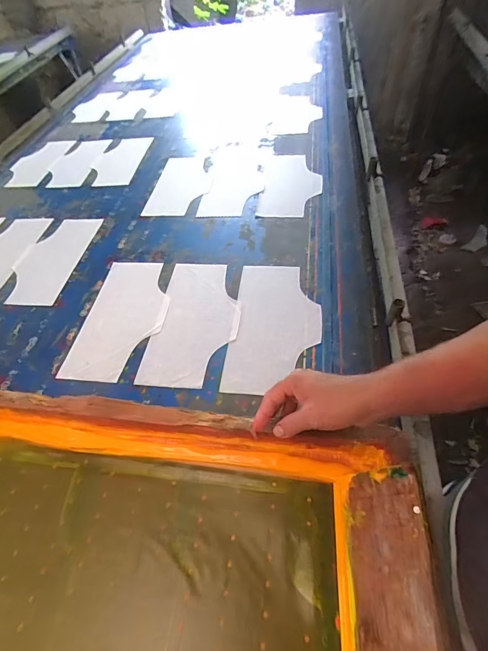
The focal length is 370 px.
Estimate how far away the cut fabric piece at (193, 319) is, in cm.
73.5
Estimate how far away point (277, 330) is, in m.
0.704
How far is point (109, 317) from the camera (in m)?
0.760
